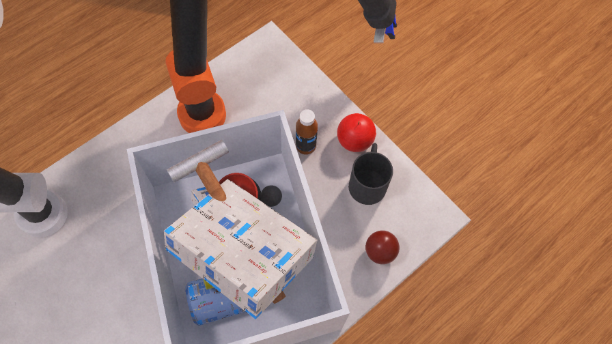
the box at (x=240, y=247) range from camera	3.1 feet
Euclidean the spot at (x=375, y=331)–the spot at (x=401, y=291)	0.5 feet
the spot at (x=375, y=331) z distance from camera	6.1 feet
